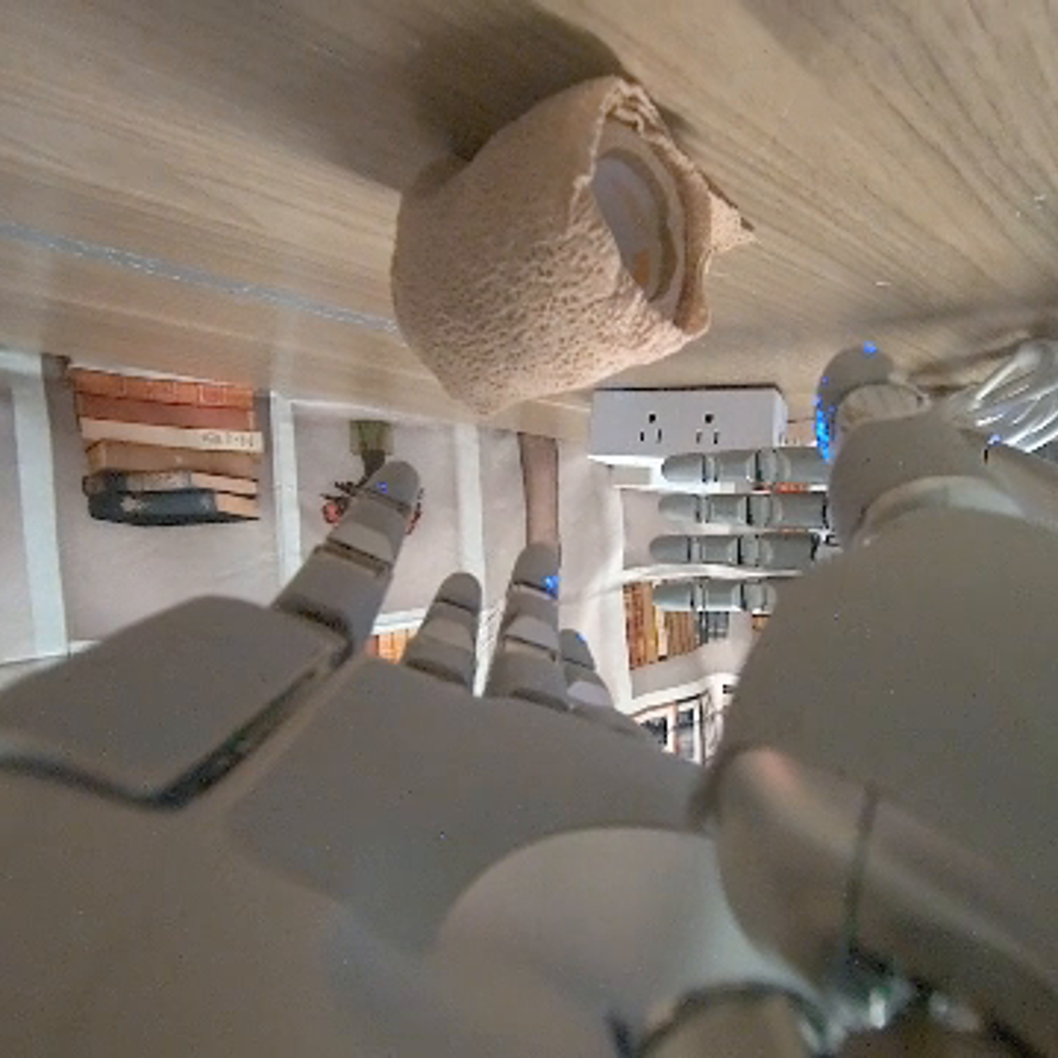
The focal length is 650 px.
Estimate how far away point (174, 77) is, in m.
0.162
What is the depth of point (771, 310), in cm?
30.7
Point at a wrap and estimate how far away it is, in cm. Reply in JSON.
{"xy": [545, 268], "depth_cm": 14.7}
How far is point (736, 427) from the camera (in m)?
0.456
